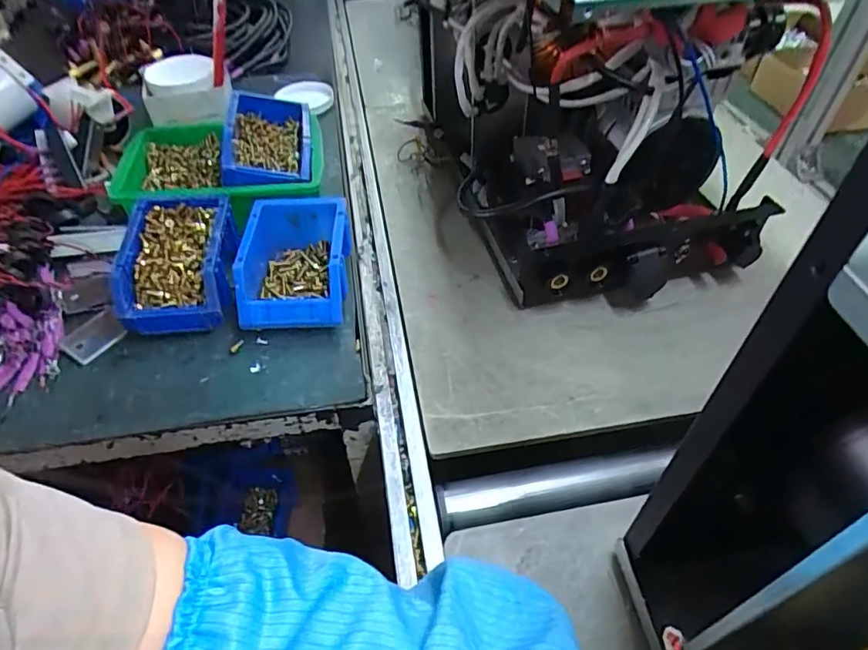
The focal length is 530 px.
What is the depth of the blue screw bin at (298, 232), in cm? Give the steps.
Edge pixels: (291, 198), (291, 328)
True size ≈ 14.6 cm
Size in pixels = 328 - 198 = 130 px
Depth = focal length * true size / size in pixels = 530 * 14.6 / 130 = 59.5 cm
